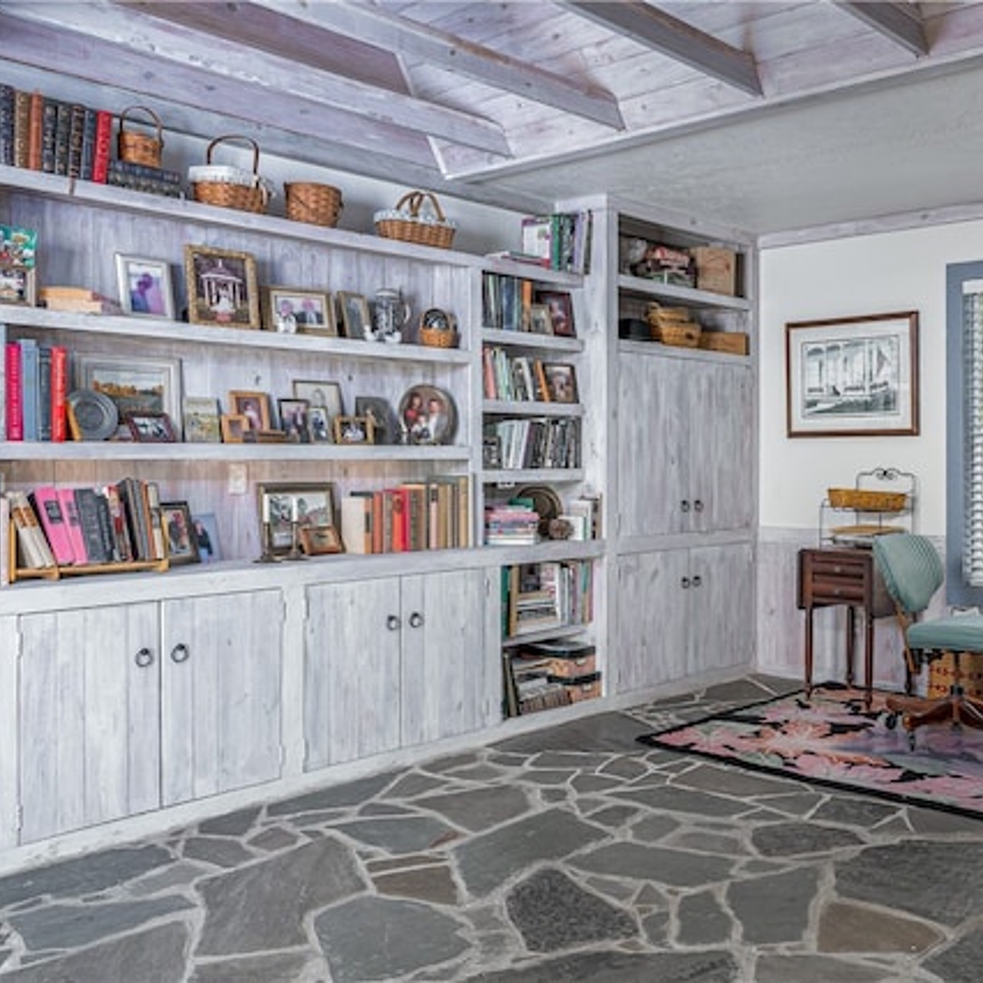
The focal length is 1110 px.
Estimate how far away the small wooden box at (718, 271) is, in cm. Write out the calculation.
Edge pixels: (715, 245), (715, 294)
True span ≈ 27.7 cm
Span in pixels = 294 - 245 = 49 px
Depth = focal length · true span / span in pixels = 1110 · 27.7 / 49 = 627.5 cm
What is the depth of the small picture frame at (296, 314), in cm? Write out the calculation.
Edge pixels: (263, 308), (335, 314)
True span ≈ 29.2 cm
Span in pixels = √((335 - 263)² + (314 - 308)²) = 72 px
Depth = focal length · true span / span in pixels = 1110 · 29.2 / 72 = 450.2 cm
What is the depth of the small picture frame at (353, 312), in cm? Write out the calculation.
Edge pixels: (351, 291), (357, 339)
True span ≈ 20.6 cm
Span in pixels = √((357 - 351)² + (339 - 291)²) = 48 px
Depth = focal length · true span / span in pixels = 1110 · 20.6 / 48 = 476.4 cm
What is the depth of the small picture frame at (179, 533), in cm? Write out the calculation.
Edge pixels: (174, 500), (183, 564)
True span ≈ 23.9 cm
Span in pixels = √((183 - 174)² + (564 - 500)²) = 65 px
Depth = focal length · true span / span in pixels = 1110 · 23.9 / 65 = 408.1 cm
